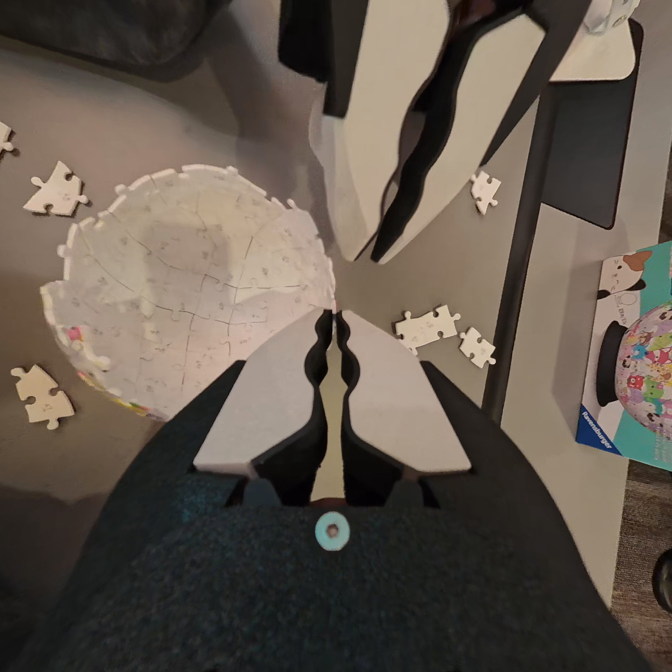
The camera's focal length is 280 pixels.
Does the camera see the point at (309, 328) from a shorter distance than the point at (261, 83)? Yep.
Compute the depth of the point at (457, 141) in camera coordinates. Around 10.6cm.
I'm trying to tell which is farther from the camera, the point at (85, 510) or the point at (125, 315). The point at (85, 510).
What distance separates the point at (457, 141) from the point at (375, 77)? Around 4.1cm.
